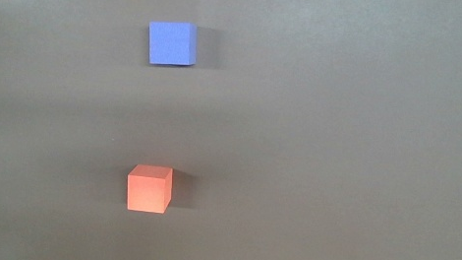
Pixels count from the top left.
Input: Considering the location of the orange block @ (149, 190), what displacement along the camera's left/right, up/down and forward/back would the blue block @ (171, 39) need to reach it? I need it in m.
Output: 0.042 metres left, 0.229 metres down and 0.059 metres forward
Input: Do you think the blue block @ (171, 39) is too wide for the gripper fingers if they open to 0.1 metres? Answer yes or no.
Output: no
